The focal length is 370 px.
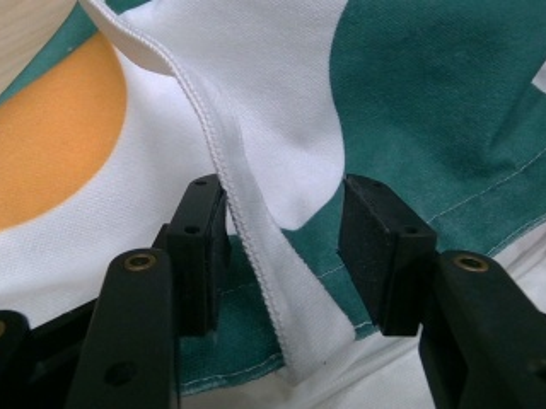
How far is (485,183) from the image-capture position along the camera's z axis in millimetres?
151

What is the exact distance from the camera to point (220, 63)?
5.49 inches

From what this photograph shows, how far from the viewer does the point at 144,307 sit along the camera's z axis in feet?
0.198

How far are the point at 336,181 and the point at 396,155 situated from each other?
0.091 ft

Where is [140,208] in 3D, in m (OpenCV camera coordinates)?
(-0.041, 0.001, 0.113)

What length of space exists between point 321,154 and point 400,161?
0.032m

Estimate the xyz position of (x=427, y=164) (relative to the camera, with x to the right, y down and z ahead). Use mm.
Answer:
(63, -16, 153)

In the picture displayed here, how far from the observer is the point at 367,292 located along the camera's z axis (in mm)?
92

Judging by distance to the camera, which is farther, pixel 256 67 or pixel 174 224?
pixel 256 67

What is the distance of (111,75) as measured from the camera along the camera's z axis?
13.7cm

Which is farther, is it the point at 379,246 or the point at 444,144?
the point at 444,144

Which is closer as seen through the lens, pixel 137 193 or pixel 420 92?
pixel 137 193

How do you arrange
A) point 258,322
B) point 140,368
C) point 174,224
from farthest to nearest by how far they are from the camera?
point 258,322 → point 174,224 → point 140,368

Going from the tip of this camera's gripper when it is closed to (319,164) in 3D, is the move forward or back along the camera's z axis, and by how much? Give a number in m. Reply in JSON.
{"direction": "forward", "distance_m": 0.039}

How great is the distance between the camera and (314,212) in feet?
0.458

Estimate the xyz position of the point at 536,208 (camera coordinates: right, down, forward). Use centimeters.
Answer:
(10.0, 0.2, 14.3)

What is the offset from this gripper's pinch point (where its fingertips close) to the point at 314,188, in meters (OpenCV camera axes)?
(0.010, -0.008, 0.035)

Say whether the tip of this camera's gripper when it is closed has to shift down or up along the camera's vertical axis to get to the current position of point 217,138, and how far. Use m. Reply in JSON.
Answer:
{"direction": "up", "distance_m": 0.020}

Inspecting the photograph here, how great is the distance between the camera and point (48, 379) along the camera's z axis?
0.060m

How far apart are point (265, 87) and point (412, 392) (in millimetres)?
121

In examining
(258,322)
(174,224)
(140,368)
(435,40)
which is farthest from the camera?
(435,40)

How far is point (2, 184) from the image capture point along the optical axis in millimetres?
115

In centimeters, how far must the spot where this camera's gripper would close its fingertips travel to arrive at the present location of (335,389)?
6.1

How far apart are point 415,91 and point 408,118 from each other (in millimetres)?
11

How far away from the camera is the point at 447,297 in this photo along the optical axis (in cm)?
6.8

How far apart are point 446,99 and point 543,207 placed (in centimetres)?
5.5

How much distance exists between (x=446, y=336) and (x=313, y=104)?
0.103m
